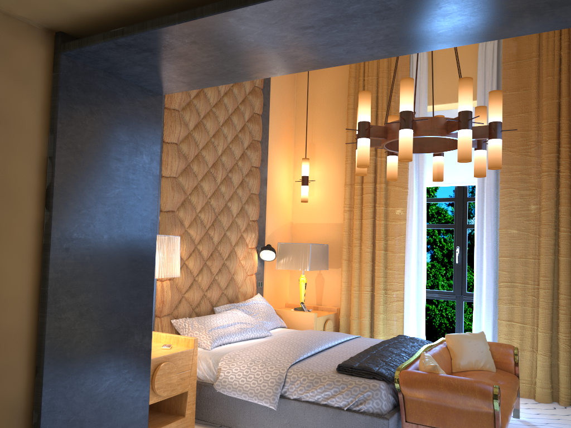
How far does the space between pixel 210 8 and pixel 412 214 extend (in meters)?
4.13

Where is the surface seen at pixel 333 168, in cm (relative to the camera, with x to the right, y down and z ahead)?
(59, -68, 602)

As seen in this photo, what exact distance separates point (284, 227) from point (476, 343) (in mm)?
2710

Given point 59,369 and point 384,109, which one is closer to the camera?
point 59,369

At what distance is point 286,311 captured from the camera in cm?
542

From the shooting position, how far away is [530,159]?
4841 mm

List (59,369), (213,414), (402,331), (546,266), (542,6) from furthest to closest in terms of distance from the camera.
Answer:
(402,331) > (546,266) > (213,414) > (59,369) > (542,6)

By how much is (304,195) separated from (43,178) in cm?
415

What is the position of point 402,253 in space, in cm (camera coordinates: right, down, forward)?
(128, 32, 538)

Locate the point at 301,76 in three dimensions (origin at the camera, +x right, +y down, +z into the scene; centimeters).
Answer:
(21, -189, 631)

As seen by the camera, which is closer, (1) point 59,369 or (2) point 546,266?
(1) point 59,369

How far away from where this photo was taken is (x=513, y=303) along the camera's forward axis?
191 inches

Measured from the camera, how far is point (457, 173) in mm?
5515

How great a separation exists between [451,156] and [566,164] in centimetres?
122

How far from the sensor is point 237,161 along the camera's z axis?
510 cm

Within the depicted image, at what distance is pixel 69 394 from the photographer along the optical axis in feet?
6.59

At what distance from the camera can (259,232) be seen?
216 inches

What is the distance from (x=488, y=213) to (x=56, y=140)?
423 cm

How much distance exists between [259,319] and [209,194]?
1.31 m

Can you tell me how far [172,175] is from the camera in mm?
4218

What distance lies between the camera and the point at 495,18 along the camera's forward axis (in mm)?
1557

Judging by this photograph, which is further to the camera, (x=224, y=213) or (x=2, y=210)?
(x=224, y=213)

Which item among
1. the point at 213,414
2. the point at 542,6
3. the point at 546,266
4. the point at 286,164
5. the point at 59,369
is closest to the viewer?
the point at 542,6
